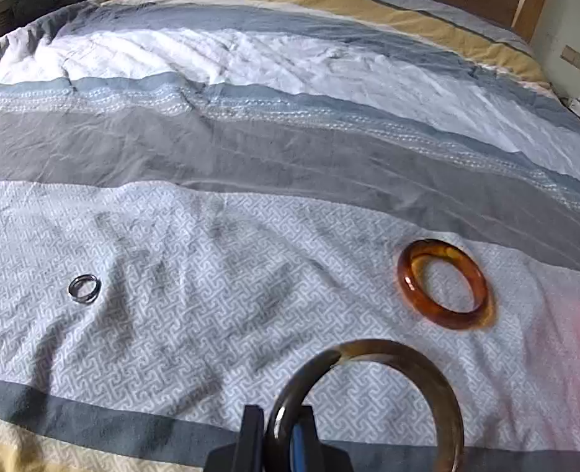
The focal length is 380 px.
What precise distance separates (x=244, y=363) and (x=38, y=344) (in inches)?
4.88

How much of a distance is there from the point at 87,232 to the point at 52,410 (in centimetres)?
12.9

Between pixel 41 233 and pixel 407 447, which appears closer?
pixel 407 447

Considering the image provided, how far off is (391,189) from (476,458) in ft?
0.758

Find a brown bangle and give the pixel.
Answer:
[446, 413]

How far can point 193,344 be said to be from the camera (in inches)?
7.82

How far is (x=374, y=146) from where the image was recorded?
40.0cm

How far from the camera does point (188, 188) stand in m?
0.296

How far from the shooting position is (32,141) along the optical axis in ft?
1.118

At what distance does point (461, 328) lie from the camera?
237 mm

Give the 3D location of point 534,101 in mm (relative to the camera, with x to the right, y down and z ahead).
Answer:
(688, -425, 886)

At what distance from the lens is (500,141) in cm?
52.3

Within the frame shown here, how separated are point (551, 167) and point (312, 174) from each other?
0.448 metres

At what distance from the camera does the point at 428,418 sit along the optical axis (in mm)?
184

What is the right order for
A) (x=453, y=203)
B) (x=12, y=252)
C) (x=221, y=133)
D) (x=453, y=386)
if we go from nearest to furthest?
(x=453, y=386) < (x=12, y=252) < (x=453, y=203) < (x=221, y=133)

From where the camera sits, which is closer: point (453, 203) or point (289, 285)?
point (289, 285)

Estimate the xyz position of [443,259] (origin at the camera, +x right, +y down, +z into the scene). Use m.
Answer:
(0.121, 0.015, 0.285)

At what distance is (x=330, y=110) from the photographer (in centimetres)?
45.6
